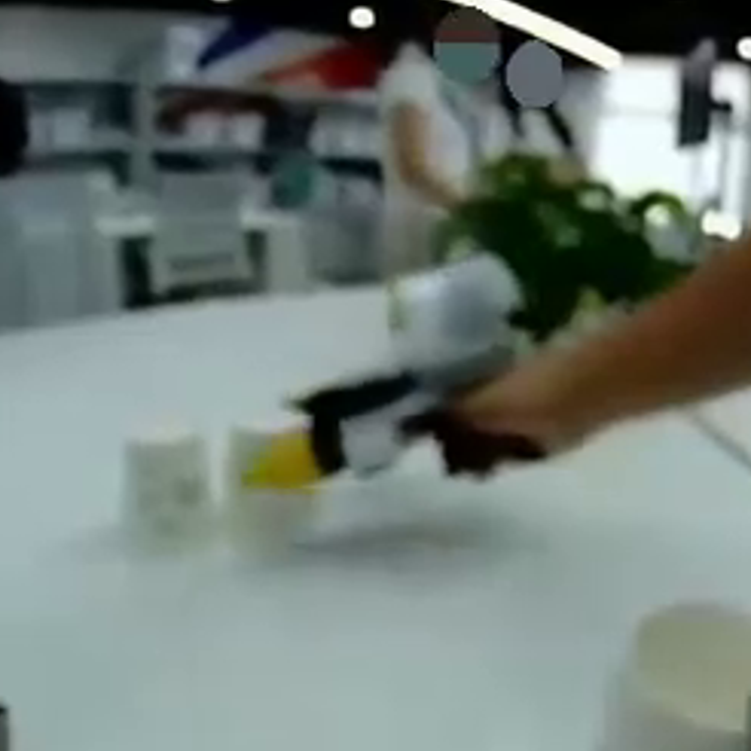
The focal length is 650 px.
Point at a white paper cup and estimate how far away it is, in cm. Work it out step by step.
Pixel: (163, 493)
Opposite edges: (123, 488), (209, 488)
Apparent size = 209 - 123 = 86 px
Real size ≈ 5.6 cm
Depth = focal length · real size / apparent size = 650 · 5.6 / 86 = 42.3 cm
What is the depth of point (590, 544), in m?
0.465
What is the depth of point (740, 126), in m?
4.674
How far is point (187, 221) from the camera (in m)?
2.854
